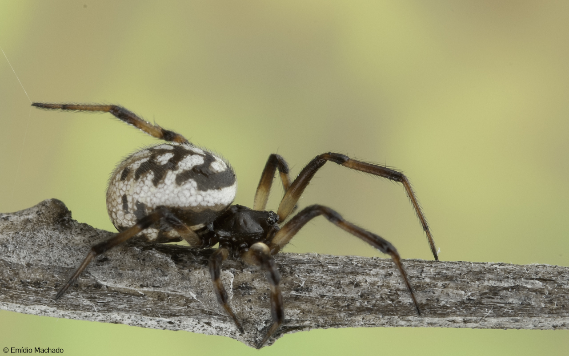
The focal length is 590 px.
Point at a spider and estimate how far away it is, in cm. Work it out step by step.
Pixel: (208, 211)
Edges: (34, 105), (436, 253)
Span in the image = √((436 - 34)² + (253 - 105)²) = 428 px
Real span ≈ 1.3 cm
Depth = focal length × real span / span in the image = 590 × 1.3 / 428 = 1.8 cm
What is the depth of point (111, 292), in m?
0.017
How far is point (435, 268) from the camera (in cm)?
1.8
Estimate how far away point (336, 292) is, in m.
0.017
